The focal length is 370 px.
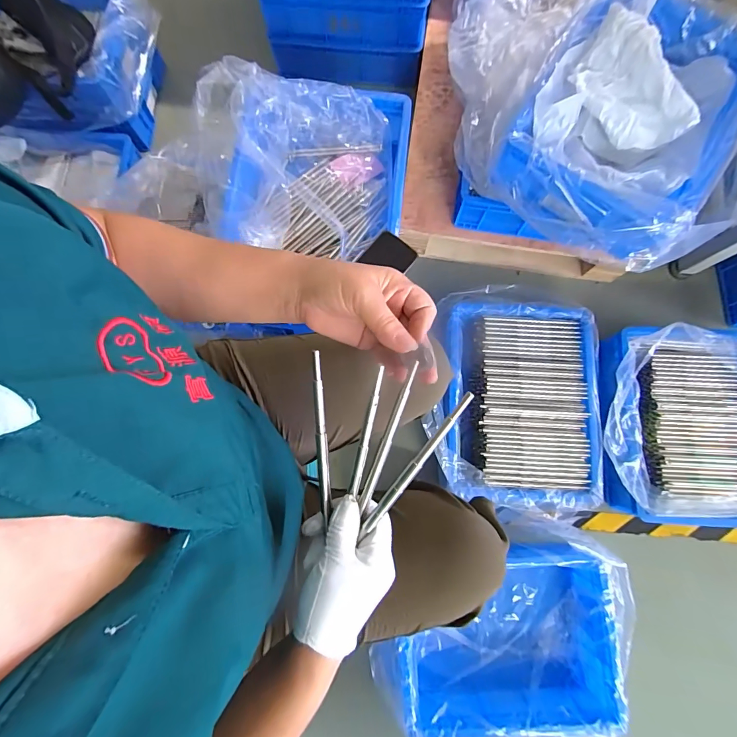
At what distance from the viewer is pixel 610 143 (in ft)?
2.06

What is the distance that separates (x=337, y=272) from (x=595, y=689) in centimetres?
104.0

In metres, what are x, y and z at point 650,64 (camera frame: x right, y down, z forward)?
(0.430, -0.464, 0.565)

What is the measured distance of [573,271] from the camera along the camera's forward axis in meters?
0.93

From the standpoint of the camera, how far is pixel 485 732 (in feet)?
2.30

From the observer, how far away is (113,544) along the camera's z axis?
0.568 ft

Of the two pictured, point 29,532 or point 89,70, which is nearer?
point 29,532

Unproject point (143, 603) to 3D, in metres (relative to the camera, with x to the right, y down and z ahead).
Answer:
(-0.094, 0.097, 0.154)

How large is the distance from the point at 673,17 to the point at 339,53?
0.71m

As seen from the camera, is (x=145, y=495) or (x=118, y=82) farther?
(x=118, y=82)

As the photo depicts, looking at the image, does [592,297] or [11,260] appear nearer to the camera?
[11,260]

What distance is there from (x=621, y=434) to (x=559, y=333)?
0.801ft

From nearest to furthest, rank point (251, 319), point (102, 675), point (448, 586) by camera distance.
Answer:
point (102, 675), point (251, 319), point (448, 586)

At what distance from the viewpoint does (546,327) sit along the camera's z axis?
2.692 feet

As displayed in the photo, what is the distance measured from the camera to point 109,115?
0.89 metres

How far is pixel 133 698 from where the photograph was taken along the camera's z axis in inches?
6.27

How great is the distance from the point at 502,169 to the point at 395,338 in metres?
0.49

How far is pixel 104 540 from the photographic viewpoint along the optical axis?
170 millimetres

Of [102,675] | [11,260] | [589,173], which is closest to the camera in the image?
[102,675]

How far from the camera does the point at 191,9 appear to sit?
4.202 ft

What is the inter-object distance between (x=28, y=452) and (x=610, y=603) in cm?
94.3

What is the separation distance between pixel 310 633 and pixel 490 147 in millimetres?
770

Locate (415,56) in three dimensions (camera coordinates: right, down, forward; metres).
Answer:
(0.120, -0.788, 0.936)
